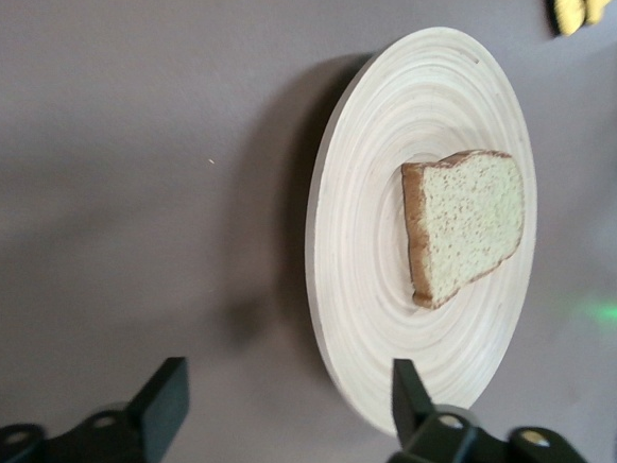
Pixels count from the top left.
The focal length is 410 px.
### Point to the toast, then give the depth in millimeters.
(466, 225), 343 millimeters

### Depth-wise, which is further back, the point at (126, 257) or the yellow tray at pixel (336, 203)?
yellow tray not visible

### camera to the plate at pixel (360, 240) distance pls
around 283 millimeters

### Range to the point at (206, 129)?
around 221 millimeters

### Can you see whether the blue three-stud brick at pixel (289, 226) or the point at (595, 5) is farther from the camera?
no blue three-stud brick in this image

